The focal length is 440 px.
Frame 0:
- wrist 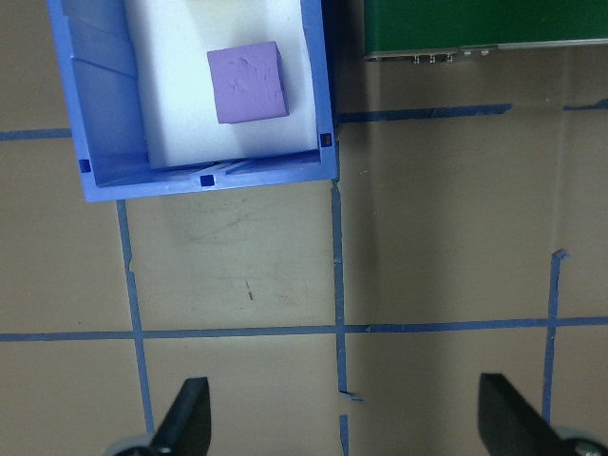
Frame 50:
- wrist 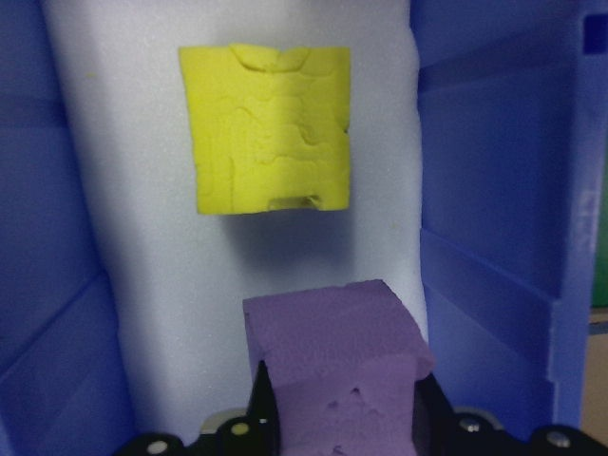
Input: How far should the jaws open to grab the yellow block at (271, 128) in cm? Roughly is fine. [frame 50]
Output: 6 cm
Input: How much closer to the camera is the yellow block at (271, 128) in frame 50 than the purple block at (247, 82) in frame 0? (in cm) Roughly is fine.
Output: 21 cm
